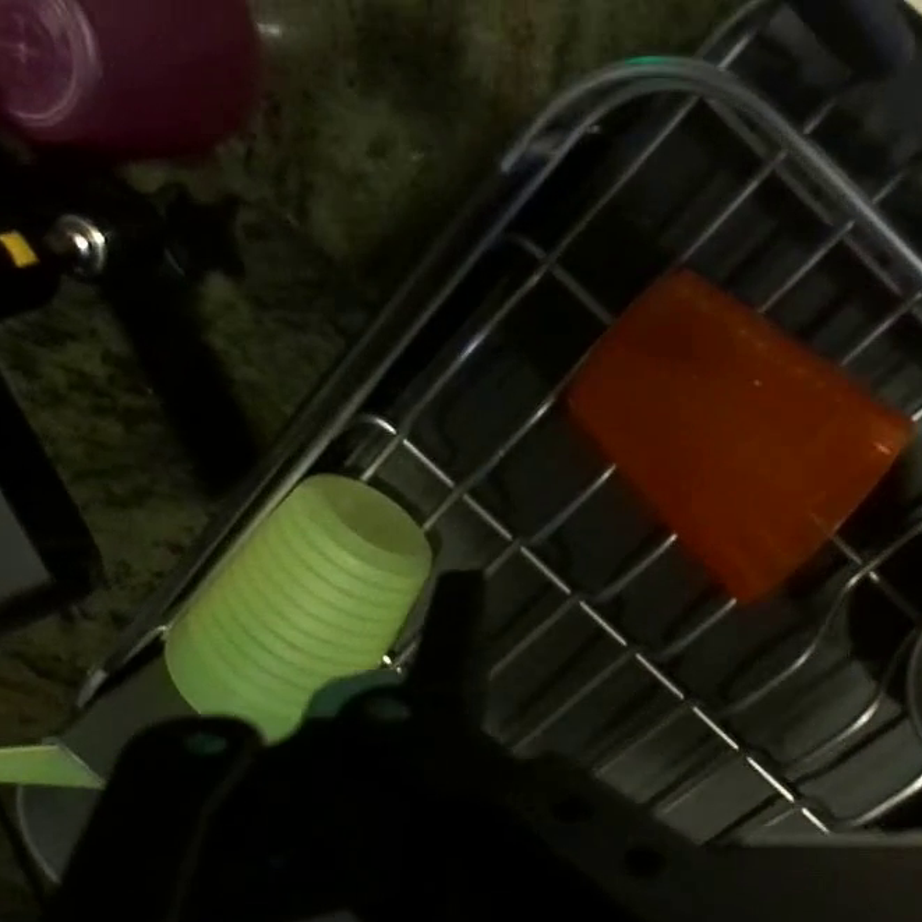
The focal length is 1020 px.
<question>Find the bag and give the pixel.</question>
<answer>I'd need a view that shows the bag, and this one doesn't.</answer>
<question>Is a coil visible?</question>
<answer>No.</answer>
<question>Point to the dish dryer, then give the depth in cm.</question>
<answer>(x=519, y=490), 40 cm</answer>
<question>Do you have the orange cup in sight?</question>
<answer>Yes.</answer>
